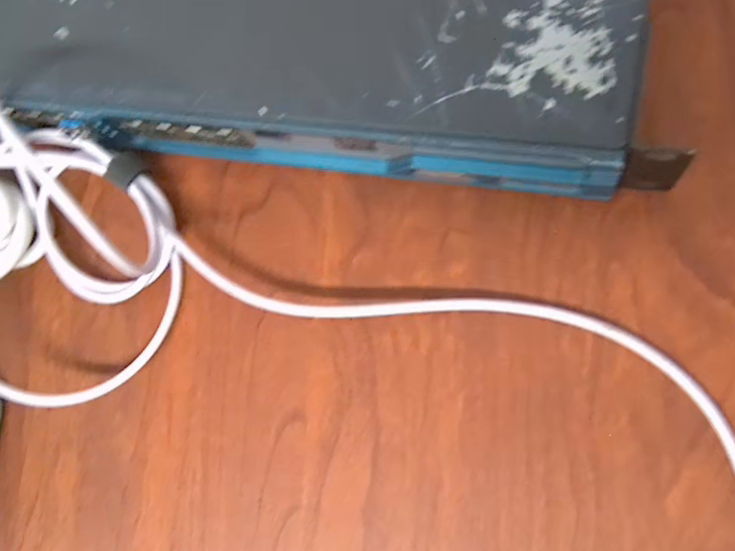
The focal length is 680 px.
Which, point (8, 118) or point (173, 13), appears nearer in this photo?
point (173, 13)

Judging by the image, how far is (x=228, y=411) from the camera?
29.5 cm

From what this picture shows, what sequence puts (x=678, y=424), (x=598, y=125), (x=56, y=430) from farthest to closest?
(x=56, y=430) > (x=678, y=424) > (x=598, y=125)

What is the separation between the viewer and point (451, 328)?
0.277 metres

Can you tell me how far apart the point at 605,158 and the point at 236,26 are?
147 mm

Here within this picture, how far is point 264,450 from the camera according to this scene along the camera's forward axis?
0.288 meters

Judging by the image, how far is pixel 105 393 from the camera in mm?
294

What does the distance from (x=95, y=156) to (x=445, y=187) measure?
15.7cm

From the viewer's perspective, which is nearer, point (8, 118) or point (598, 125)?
point (598, 125)

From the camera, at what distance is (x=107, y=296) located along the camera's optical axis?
12.17 inches

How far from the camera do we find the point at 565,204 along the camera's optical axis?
0.273m

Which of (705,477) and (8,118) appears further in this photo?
(8,118)

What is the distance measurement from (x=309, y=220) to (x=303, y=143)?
3.7 centimetres

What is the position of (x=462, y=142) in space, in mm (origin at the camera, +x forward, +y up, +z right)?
(243, 43, 33)

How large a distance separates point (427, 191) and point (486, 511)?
0.406 feet

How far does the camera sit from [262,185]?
30.7 centimetres

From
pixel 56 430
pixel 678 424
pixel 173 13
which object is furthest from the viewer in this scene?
pixel 56 430

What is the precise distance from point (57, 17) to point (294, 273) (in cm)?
14.1

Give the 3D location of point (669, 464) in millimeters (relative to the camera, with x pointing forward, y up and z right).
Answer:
(249, -66, 112)

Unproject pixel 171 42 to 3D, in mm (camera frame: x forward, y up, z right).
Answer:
(279, 86, -78)

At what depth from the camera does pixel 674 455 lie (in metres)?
0.249

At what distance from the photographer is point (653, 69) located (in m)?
0.272

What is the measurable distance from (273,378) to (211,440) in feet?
0.128
